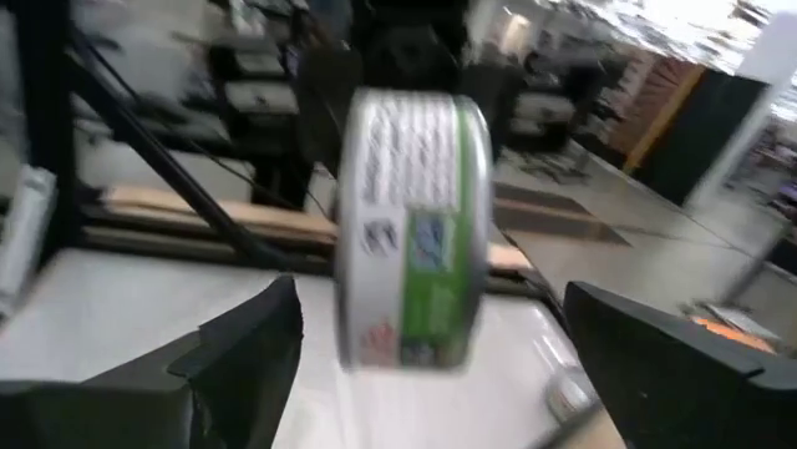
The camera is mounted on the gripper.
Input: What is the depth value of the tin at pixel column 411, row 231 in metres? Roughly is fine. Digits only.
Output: 0.10
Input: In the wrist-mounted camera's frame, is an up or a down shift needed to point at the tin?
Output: up
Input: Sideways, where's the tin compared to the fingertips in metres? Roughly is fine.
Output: left by 0.01
